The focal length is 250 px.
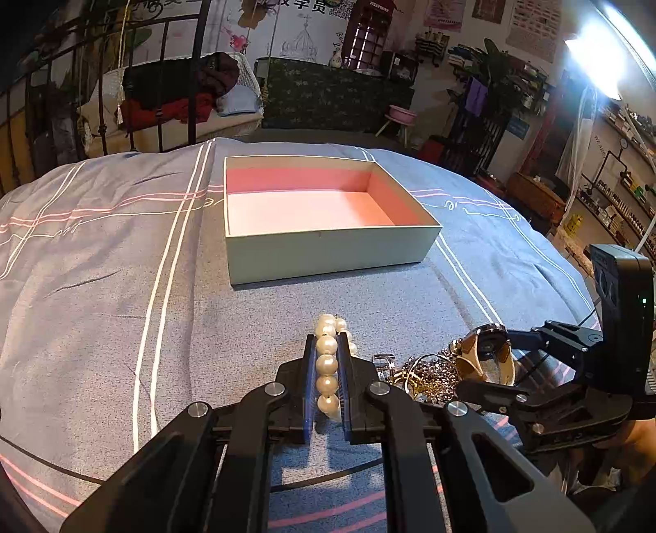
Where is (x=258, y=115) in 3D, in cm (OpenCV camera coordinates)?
(-40.7, -94.0, 121.3)

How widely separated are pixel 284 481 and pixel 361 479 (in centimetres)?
4.2

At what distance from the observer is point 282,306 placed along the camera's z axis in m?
0.186

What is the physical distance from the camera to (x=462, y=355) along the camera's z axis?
16.8 cm

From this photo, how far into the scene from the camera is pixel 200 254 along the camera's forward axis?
0.212 metres

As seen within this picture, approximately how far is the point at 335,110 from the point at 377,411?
2839mm

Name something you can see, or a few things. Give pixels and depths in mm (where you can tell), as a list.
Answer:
- empty pale green box [328, 254]: 203 mm
- grey striped bed cover [102, 287]
- watch [488, 352]: 182 mm
- pearl bracelet [326, 365]

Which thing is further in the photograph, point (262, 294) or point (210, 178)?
point (210, 178)

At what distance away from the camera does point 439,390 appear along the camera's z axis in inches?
5.99

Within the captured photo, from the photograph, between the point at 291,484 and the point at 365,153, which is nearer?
the point at 291,484

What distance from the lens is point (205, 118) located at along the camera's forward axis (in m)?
1.059

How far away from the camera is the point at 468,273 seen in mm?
269

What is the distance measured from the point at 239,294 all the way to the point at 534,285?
386 millimetres

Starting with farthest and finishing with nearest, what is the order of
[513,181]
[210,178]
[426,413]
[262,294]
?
1. [513,181]
2. [210,178]
3. [262,294]
4. [426,413]

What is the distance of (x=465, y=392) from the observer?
13.6cm

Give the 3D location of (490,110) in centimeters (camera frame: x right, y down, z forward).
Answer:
(155.6, -159.5, 163.8)

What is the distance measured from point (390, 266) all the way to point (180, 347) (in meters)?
0.202

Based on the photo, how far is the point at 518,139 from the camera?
1.735 m
